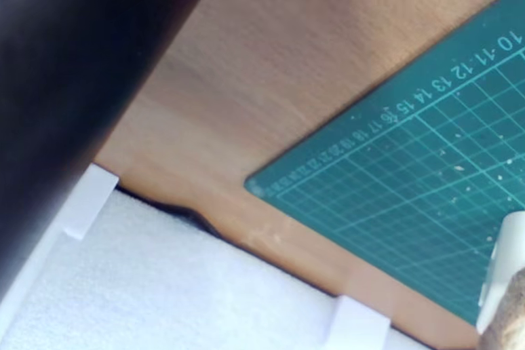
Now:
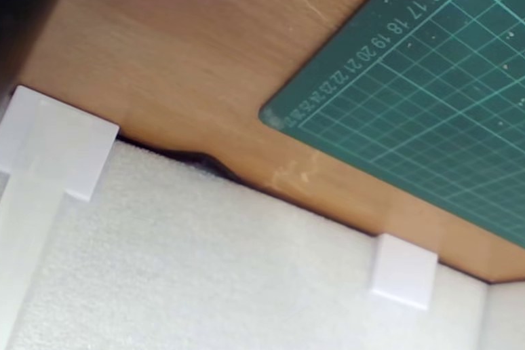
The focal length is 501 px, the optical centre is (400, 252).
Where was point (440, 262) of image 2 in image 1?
[392, 326]
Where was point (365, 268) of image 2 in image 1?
[323, 325]
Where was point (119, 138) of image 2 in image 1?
[117, 188]
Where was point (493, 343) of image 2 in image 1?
out of view
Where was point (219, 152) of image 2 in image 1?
[205, 210]
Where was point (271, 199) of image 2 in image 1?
[244, 254]
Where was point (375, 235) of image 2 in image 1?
[335, 296]
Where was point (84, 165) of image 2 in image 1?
[83, 208]
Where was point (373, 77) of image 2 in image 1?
[340, 167]
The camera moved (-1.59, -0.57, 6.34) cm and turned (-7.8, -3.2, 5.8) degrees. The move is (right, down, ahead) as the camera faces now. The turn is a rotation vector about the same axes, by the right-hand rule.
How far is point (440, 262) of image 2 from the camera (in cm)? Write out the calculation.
In image 1: (392, 326)
Lens distortion: small
Corrected for the turn = (392, 326) rotated by (7.8, 3.2, -5.8) degrees = (424, 256)
Parallax in x = 424 − 440 = -16 px
Pixels from centre = 424 − 400 = 24 px
Depth = (focal length × move right − pixels from centre × move ahead) / parallax = (501 × (-1.59) − 24 × 6.34) / (-16) = (-796.59 − 152.16) / (-16) = -948.75 / (-16) = 59.3 cm
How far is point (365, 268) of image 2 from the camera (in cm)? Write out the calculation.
In image 1: (323, 325)
Lens distortion: small
Corrected for the turn = (323, 325) rotated by (7.8, 3.2, -5.8) degrees = (356, 262)
Parallax in x = 356 − 365 = -9 px, too small to triangulate
Depth by eye ≈ 53.3 cm
